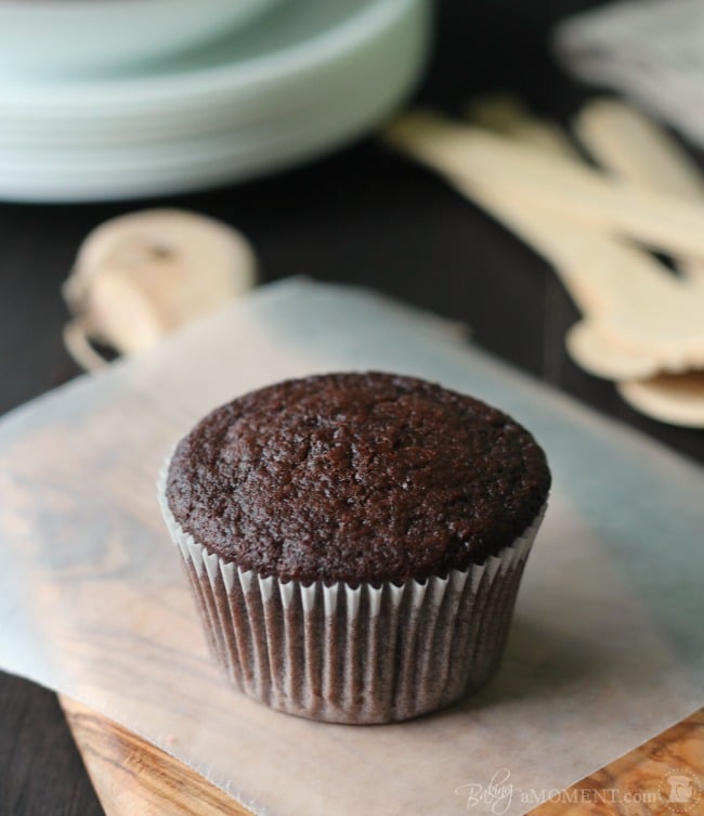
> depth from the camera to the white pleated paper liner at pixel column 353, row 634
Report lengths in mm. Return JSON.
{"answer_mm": 320}
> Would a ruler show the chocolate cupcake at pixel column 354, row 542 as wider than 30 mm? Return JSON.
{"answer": true}
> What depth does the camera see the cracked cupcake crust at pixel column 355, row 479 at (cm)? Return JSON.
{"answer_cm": 32.1}
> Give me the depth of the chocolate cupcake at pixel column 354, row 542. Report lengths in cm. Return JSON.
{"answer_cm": 31.2}
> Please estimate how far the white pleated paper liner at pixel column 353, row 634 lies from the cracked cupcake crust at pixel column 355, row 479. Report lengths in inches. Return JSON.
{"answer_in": 1.1}
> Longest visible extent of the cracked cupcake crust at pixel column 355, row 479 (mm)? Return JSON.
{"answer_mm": 69}
